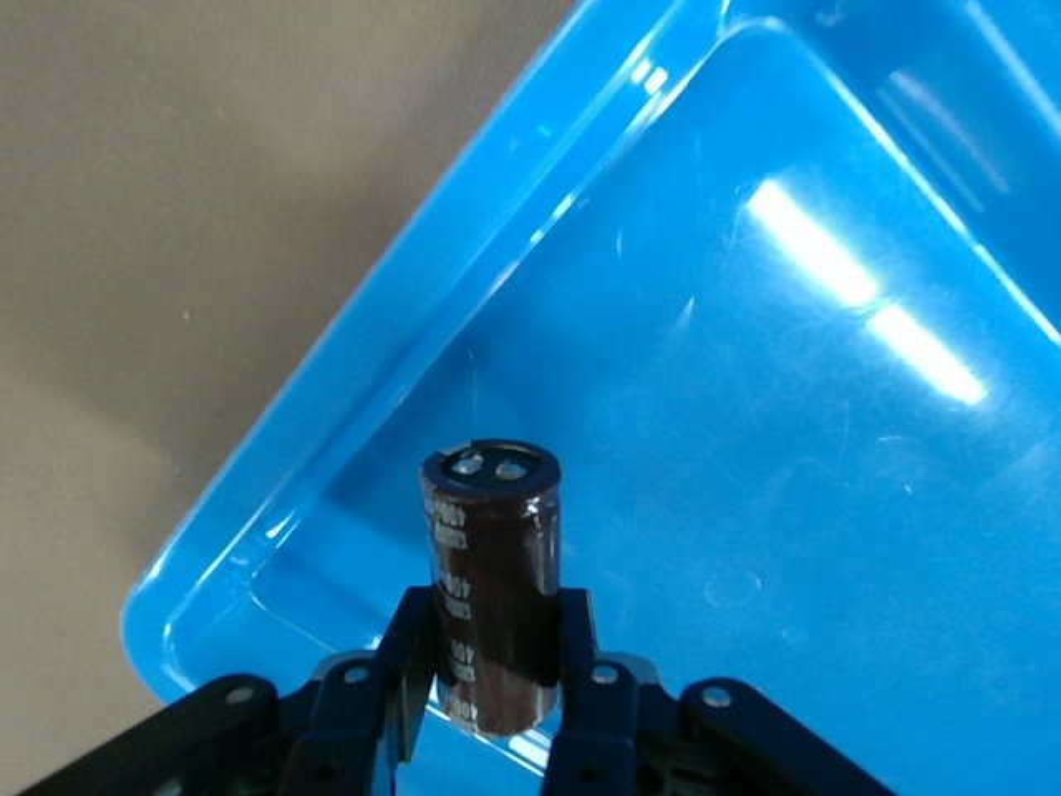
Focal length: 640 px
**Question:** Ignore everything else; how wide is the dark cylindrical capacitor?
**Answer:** It measures about 2.6 cm.

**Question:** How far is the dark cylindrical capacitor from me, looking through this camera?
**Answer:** Roughly 12.9 cm from the viewpoint.

